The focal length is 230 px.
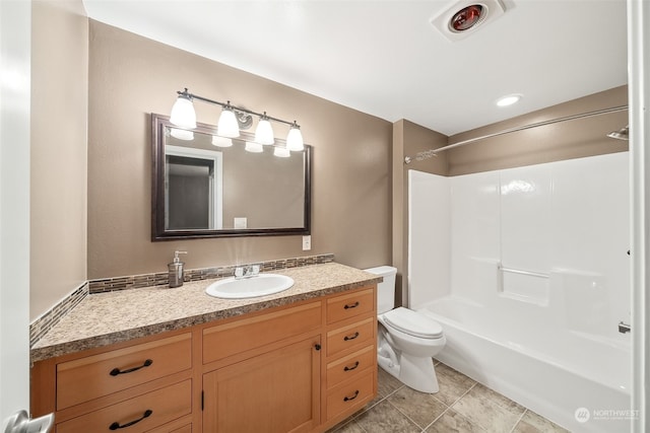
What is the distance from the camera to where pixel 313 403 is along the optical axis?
1274 millimetres

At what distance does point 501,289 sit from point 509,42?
7.01ft

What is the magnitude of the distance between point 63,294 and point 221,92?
1315 millimetres

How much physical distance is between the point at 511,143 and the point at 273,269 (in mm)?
2584

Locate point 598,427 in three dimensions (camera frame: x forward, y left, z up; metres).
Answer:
(1.33, -1.55, -1.20)

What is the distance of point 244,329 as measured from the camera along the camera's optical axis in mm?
1055

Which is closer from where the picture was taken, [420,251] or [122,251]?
[122,251]

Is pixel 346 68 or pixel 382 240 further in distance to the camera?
pixel 382 240

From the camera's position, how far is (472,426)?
4.82 ft

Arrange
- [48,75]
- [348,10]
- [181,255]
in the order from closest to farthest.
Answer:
[48,75] < [348,10] < [181,255]

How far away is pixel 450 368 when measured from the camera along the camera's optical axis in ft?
6.64

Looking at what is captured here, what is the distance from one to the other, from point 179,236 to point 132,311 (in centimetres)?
49

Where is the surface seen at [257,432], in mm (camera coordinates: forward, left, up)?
(1109, 319, -1023)

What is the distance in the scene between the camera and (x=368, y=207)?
2236 mm

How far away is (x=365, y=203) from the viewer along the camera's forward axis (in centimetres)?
221

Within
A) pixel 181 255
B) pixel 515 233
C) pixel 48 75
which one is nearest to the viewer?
pixel 48 75

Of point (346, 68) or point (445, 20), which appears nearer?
point (445, 20)

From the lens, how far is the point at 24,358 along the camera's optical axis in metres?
0.46

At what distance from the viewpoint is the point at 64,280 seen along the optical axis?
0.96 m

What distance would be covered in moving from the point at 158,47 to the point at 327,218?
1.53m

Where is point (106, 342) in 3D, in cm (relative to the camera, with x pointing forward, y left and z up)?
(79, 73, -42)

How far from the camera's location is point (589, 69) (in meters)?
1.59

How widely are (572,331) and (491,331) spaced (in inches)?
22.7
